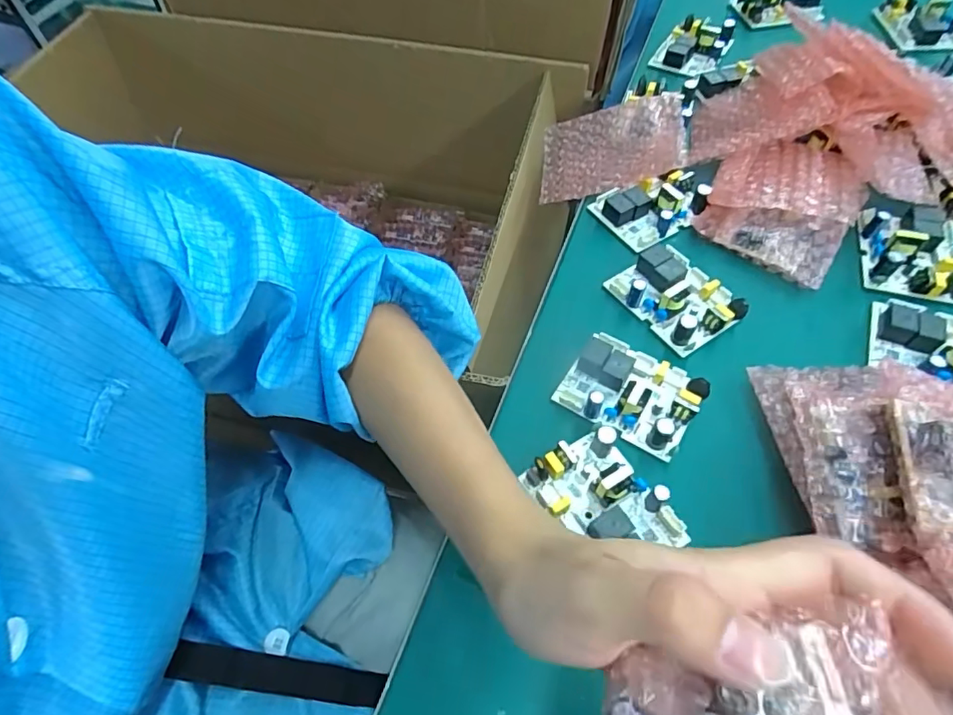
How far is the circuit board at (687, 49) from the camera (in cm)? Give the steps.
Endpoints: (648, 66), (735, 19)
Real size ≈ 10.2 cm
Size in the image = √((735 - 648)² + (66 - 19)²) = 99 px
Focal length ≈ 530 px
Distance from the camera = focal length × real size / size in the image = 530 × 10.2 / 99 = 54.6 cm
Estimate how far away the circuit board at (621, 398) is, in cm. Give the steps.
Endpoints: (573, 362), (688, 424)
Real size ≈ 8.4 cm
Size in the image = √((688 - 573)² + (424 - 362)²) = 131 px
Distance from the camera = focal length × real size / size in the image = 530 × 8.4 / 131 = 34.0 cm
